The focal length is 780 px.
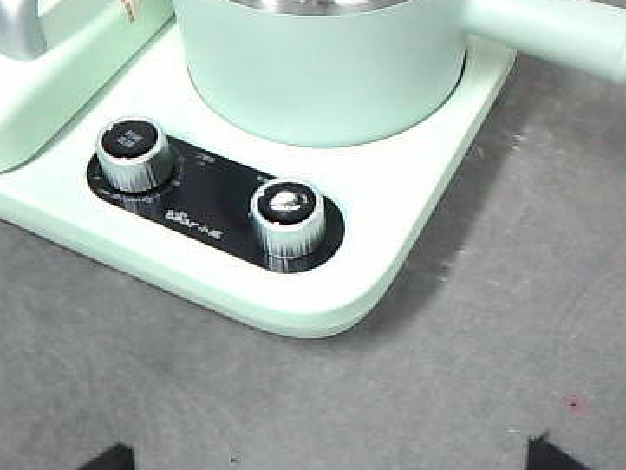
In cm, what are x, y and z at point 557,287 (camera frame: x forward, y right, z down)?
(40.7, 12.8, 2.7)

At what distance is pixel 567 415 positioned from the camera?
1.188ft

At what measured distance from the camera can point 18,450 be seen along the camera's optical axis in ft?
1.180

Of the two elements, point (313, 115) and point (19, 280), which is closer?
point (313, 115)

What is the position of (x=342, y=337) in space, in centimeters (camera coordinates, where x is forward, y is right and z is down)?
(39.2, 1.5, 5.2)

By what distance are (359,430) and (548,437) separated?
8.7cm

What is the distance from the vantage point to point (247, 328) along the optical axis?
0.396m

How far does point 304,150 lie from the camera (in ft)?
1.299

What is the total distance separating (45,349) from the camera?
1.287 ft

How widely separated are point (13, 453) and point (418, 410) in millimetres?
189

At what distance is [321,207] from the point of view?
352 mm

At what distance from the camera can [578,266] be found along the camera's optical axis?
0.414 meters

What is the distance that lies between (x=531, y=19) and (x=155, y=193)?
192 mm

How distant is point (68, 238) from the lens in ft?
1.264

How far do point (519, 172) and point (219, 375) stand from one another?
211mm

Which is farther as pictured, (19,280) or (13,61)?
(19,280)

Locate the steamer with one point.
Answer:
[321, 65]
